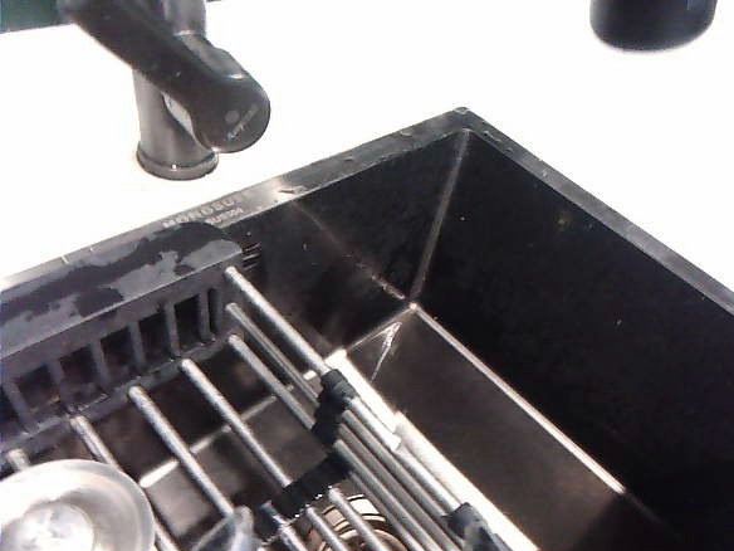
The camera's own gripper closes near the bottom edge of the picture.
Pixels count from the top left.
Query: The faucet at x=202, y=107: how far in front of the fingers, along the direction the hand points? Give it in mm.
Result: 214mm
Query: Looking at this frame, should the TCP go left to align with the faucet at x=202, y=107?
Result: yes
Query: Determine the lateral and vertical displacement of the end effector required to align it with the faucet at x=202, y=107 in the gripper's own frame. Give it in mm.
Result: 91mm to the left, 29mm up
